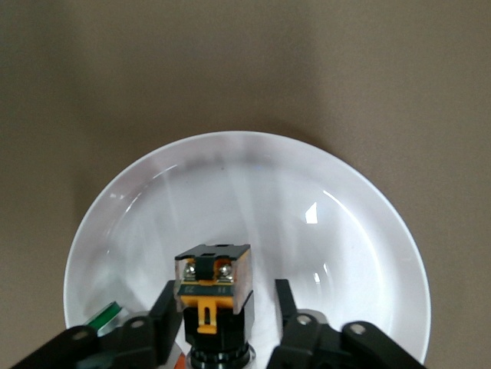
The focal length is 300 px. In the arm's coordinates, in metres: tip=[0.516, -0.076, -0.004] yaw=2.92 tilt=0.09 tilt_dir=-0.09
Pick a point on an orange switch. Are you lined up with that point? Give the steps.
Orange switch: pixel (214, 288)
Spot straight below the gripper: (227, 294)
Gap right in the picture ≈ -0.001 m
Gap up in the picture ≈ 0.019 m
Picture right, in the arm's axes = (cos(yaw), sin(yaw)) = (cos(2.92), sin(2.92)) = (-0.976, 0.220)
Picture up, in the arm's axes = (-sin(yaw), cos(yaw)) = (-0.220, -0.976)
Move = gap right × picture right + gap up × picture up = -0.001 × (-0.976, 0.220) + 0.019 × (-0.220, -0.976) = (-0.003, -0.019) m
New position = tip + move = (0.516, -0.076) + (-0.003, -0.019) = (0.513, -0.095) m
Distance to move = √((-0.003)² + (-0.019)²) = 0.019 m
Lined up (within 0.02 m)? 0.019 < 0.02, so yes
